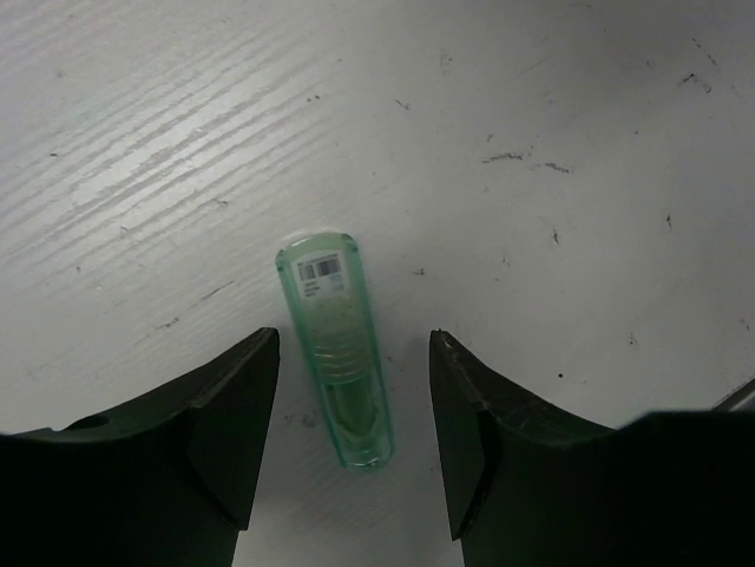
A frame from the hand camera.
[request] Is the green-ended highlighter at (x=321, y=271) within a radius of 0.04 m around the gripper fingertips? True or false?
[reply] true
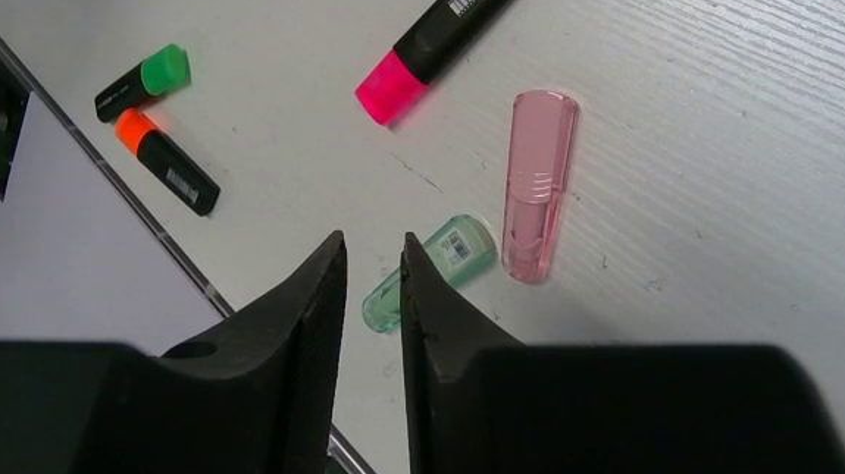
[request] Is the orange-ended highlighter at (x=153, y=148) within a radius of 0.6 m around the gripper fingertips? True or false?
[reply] true
